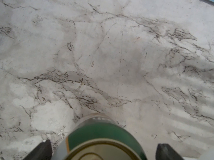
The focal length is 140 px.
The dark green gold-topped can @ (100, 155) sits 26 millimetres from the gripper's fingertips.
